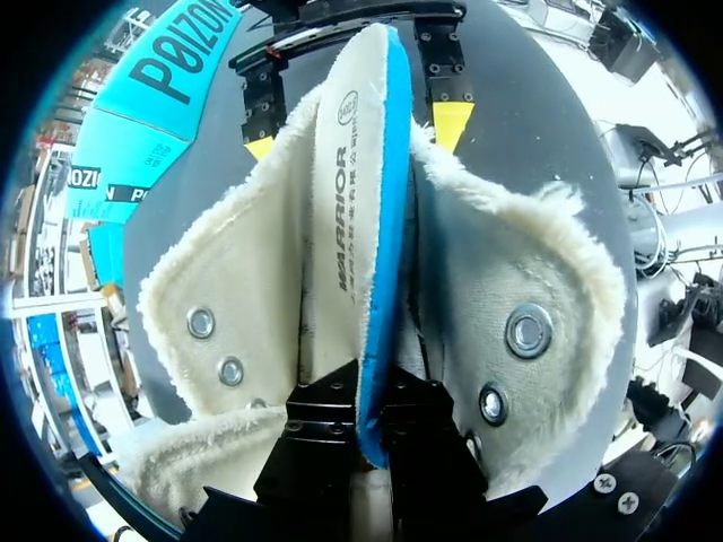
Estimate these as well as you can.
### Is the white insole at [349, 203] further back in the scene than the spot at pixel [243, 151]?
No

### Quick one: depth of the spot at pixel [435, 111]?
Approximately 89 mm

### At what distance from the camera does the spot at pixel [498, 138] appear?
Approximately 113 mm

